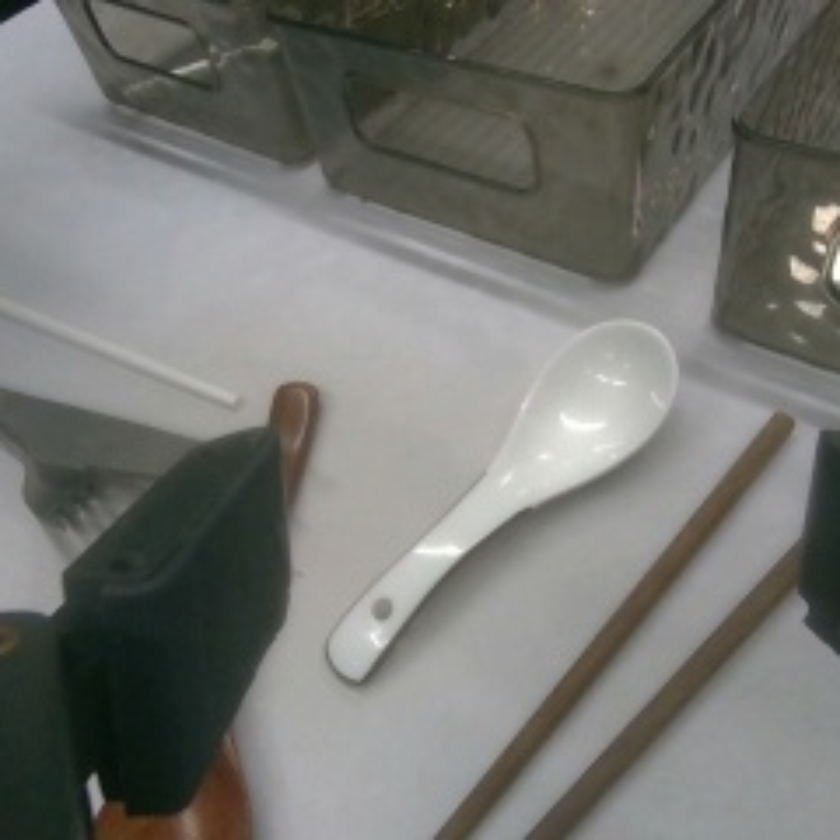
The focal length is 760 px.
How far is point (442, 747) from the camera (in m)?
0.192
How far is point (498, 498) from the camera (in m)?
0.229
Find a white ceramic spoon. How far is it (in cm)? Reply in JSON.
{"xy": [596, 404], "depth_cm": 24.9}
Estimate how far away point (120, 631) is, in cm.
6.4
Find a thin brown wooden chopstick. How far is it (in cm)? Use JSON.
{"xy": [736, 481], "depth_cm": 22.4}
